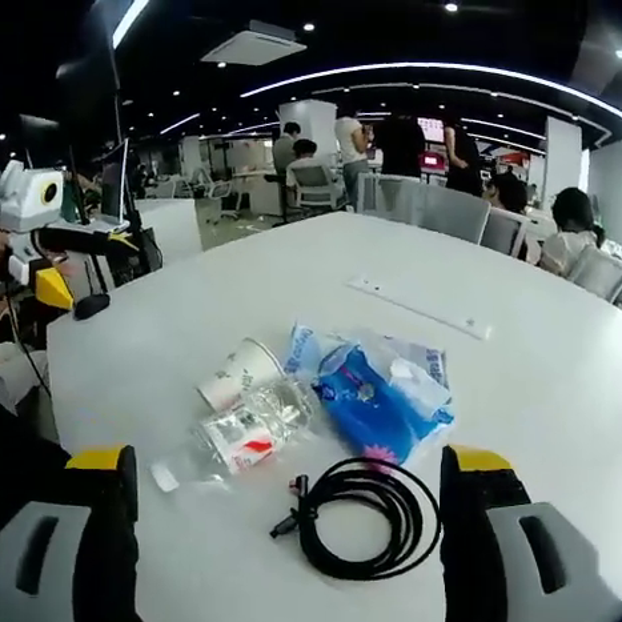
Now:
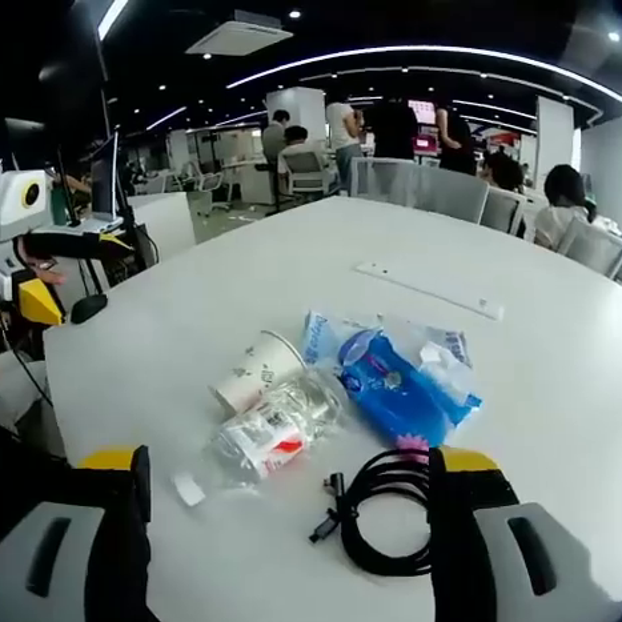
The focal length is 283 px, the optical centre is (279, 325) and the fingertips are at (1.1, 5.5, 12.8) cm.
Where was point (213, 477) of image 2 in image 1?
[187, 468]
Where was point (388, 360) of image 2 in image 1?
[363, 373]
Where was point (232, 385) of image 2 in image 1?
[213, 386]
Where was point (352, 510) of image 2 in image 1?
[311, 511]
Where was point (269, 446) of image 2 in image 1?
[239, 444]
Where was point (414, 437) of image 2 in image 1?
[381, 448]
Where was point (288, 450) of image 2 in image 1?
[258, 450]
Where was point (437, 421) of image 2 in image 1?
[403, 434]
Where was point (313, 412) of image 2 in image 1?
[285, 416]
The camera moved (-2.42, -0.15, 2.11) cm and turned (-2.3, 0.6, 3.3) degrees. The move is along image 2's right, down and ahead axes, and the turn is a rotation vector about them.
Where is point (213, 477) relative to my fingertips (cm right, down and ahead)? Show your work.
Same point in image 1: (187, 468)
Lens distortion: too large to triangulate
Estimated depth ≈ 24.1 cm
Right of the camera ≈ -6.5 cm
Down from the camera ≈ 14.8 cm
From the fingertips = (right, down, depth) − fingertips = (-6.5, 14.8, 24.1) − (1.1, 5.5, 12.8) = (-7.6, 9.3, 11.3) cm
If I closed now, would that point be between the fingertips? no
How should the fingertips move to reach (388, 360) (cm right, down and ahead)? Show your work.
Same point in image 1: (363, 373)
Lens distortion: too large to triangulate
Estimated depth ≈ 28.1 cm
Right of the camera ≈ 11.5 cm
Down from the camera ≈ 3.6 cm
From the fingertips = (right, down, depth) − fingertips = (11.5, 3.6, 28.1) − (1.1, 5.5, 12.8) = (10.4, -1.9, 15.3) cm
If I closed now, would that point be between the fingertips? no
